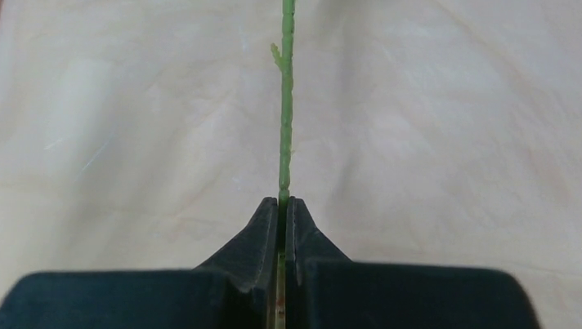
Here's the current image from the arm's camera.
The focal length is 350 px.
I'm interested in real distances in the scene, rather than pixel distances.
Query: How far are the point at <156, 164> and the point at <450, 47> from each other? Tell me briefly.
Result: 20.4 cm
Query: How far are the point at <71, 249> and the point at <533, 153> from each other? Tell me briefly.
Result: 31.1 cm
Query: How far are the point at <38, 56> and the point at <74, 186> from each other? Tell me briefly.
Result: 10.7 cm
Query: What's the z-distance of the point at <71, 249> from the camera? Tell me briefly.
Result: 25.4 cm or so.
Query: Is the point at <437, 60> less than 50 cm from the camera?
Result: yep
